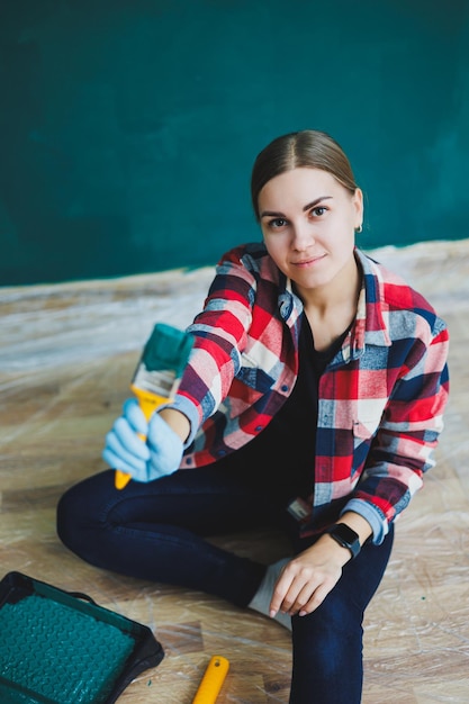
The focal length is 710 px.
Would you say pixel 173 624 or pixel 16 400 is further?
pixel 16 400

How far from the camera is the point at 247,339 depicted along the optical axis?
1.18 m

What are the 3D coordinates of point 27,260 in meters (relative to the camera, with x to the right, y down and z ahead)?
(-0.60, -0.27, 2.06)

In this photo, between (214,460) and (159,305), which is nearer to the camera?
(214,460)

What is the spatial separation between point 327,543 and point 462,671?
379 millimetres

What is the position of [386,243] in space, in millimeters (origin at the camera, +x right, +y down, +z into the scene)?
(466, -333, 2174)

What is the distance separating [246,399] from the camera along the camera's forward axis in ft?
4.01

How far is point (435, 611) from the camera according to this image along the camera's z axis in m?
1.34

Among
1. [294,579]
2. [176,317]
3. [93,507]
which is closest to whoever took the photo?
[294,579]

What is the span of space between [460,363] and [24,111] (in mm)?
1303

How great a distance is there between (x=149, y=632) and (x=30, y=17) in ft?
4.57

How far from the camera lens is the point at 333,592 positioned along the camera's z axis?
113 cm

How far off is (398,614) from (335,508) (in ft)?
0.88

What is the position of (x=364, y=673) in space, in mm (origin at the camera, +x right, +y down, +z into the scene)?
(229, 563, 1240)

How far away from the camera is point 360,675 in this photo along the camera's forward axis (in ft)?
3.60

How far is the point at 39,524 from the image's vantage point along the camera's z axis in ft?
4.93

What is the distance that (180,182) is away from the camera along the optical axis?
197cm

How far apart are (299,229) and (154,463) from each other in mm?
411

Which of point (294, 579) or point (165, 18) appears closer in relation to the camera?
point (294, 579)

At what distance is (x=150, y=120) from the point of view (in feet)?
6.08

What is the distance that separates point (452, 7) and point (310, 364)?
1148mm

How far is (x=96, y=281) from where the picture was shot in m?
2.12

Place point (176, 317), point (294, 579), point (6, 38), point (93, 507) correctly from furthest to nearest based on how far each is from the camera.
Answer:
point (176, 317)
point (6, 38)
point (93, 507)
point (294, 579)
